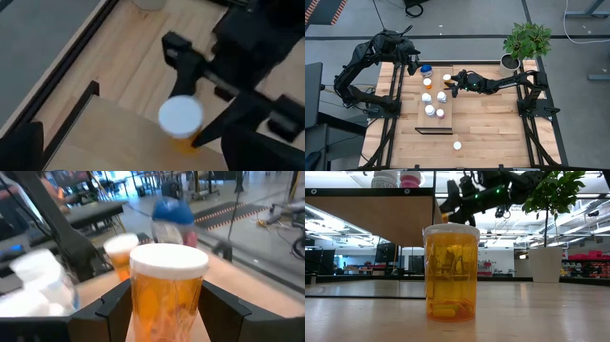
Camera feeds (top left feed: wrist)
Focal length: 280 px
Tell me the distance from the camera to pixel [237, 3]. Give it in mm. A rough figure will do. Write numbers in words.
Seven hundred seventy-four millimetres.
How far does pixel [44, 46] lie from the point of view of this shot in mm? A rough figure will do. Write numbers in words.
One thousand six hundred sixty-seven millimetres.
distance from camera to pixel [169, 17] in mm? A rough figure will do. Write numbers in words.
Seven hundred twenty-six millimetres.
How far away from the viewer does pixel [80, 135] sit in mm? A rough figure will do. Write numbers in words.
Three hundred sixty-eight millimetres.
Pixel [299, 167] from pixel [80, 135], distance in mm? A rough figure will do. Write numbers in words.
Three hundred twenty-three millimetres.
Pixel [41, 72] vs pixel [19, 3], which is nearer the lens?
Pixel [41, 72].
